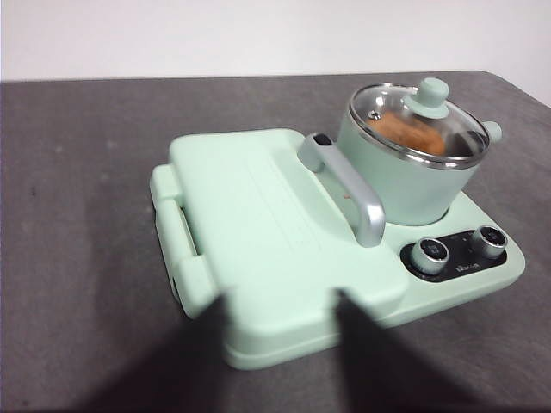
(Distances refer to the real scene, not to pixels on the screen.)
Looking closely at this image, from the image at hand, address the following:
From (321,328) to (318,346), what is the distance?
23 millimetres

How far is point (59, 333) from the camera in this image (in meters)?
0.336

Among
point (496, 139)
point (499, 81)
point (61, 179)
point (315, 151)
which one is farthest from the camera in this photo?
point (499, 81)

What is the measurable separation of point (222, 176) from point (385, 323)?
20.7 centimetres

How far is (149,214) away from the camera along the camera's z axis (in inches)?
17.89

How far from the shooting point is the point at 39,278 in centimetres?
37.0

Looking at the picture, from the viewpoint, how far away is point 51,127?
53.6 cm

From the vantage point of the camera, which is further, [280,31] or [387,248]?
[280,31]

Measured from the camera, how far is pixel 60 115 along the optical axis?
22.02 inches

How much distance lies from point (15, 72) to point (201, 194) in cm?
45.3

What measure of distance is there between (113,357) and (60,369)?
0.129 ft

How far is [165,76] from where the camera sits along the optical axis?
0.702 m

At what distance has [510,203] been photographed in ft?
1.980

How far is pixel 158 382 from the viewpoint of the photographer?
74 millimetres

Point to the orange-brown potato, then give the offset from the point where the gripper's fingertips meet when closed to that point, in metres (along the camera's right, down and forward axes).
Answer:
[412,132], offset (0.140, -0.109, 0.298)

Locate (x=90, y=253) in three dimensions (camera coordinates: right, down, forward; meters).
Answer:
(-0.195, 0.047, 0.401)

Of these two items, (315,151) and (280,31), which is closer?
(315,151)

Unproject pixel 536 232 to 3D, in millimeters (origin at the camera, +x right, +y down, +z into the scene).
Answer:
(364, 37, 561)
